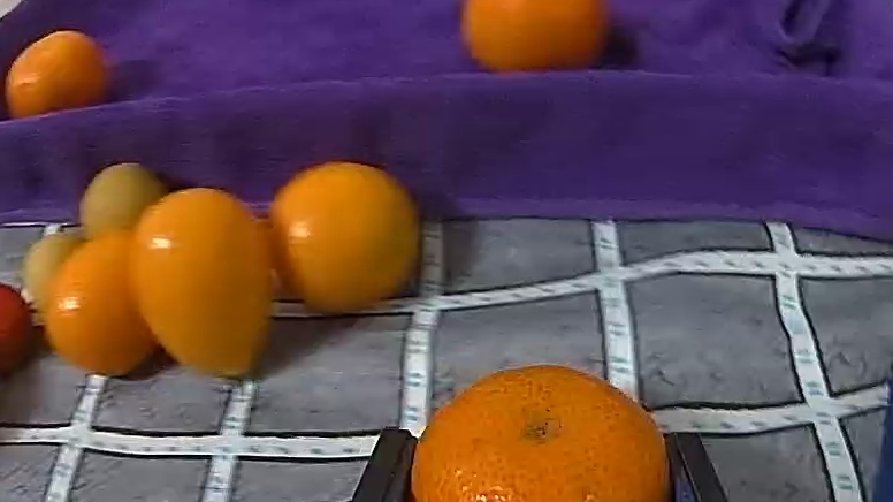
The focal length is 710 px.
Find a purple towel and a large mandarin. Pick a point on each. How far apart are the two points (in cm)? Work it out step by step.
Purple towel: pixel (413, 108), depth ≈ 15.8 cm
Large mandarin: pixel (537, 487), depth ≈ 9.5 cm
Gap across the image ≈ 7.3 cm
Depth gap = 15.8 - 9.5 = 6.3 cm
Straight-line distance = √(gap across the image² + depth gap²) = √(7.3² + 6.3²) = 9.6 cm
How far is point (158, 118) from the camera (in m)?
0.161
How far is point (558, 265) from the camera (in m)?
0.168
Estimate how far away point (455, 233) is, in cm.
17.6
